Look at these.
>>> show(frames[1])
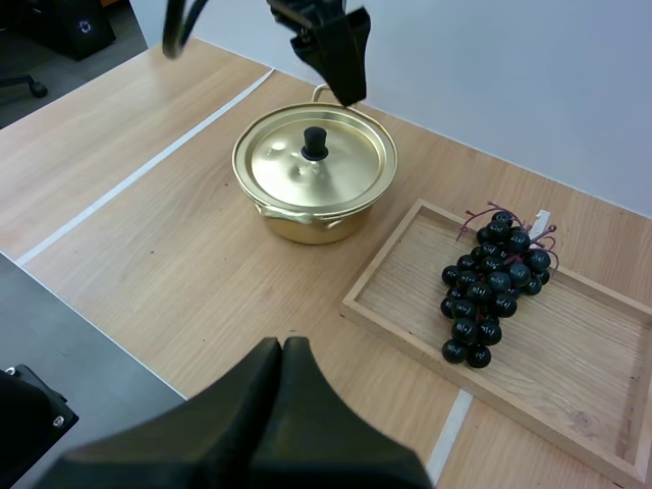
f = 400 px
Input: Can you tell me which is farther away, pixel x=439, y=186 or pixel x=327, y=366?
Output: Pixel x=439, y=186
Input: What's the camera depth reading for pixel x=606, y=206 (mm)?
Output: ~473 millimeters
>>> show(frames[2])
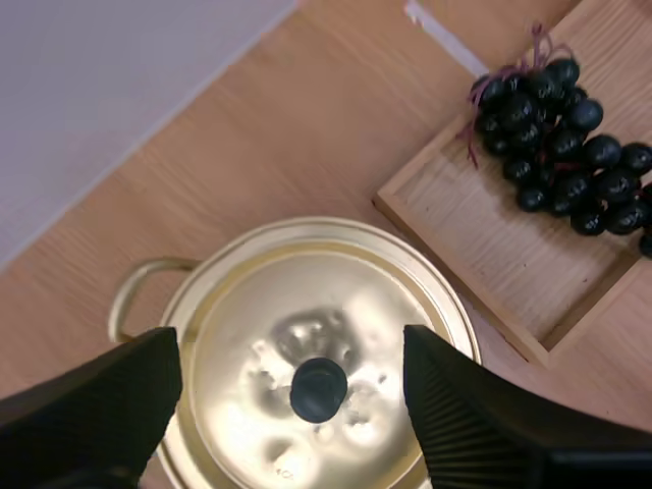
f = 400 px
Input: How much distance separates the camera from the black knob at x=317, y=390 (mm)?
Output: ~176 millimeters
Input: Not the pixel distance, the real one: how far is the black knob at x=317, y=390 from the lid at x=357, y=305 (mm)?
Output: ~50 millimeters
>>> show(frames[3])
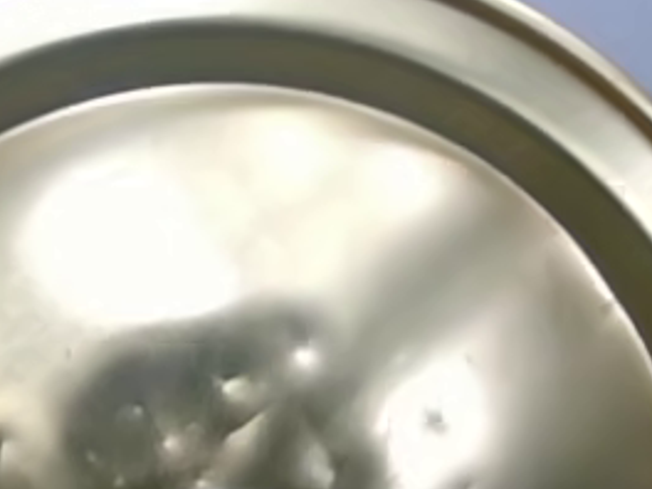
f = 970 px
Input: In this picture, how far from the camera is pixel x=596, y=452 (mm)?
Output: ~142 millimeters
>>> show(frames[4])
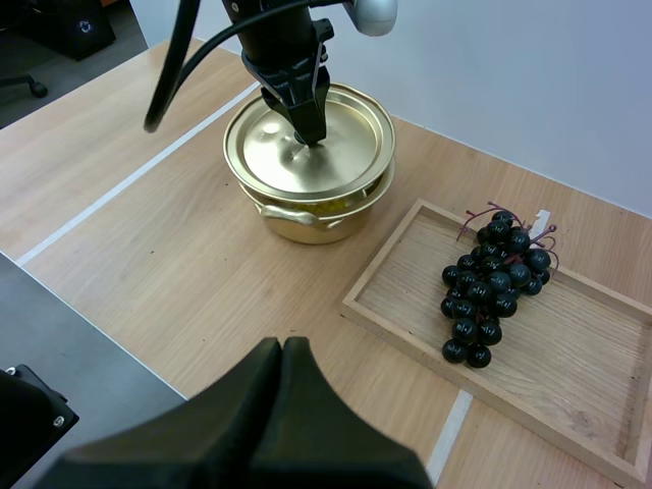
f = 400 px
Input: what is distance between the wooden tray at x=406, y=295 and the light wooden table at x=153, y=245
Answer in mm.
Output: ~276 millimeters
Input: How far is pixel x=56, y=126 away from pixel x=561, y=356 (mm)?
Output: ~676 millimeters
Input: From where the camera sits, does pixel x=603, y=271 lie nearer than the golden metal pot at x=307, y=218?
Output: No
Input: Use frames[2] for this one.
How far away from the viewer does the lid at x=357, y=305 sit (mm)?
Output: ~208 millimeters
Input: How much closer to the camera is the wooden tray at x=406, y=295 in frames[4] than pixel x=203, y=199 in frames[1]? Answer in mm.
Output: 82 millimeters
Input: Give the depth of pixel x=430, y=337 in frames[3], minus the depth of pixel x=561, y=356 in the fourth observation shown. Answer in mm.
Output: -213 millimeters
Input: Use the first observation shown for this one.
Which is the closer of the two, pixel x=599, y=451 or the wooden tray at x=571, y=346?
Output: Pixel x=599, y=451
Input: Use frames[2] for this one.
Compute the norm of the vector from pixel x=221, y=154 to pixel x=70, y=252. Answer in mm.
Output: ~128 millimeters
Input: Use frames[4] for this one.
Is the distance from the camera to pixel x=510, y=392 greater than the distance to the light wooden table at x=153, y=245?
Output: No
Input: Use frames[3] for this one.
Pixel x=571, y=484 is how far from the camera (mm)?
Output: ~142 millimeters
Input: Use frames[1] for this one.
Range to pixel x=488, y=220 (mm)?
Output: ~457 millimeters
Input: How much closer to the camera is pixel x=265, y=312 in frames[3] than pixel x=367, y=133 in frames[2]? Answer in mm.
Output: 152 millimeters
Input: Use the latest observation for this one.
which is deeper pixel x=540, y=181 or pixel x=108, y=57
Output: Pixel x=108, y=57
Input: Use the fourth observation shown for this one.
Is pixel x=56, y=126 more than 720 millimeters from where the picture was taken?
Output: No
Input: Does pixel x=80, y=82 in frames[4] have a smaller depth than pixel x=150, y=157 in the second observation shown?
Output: No
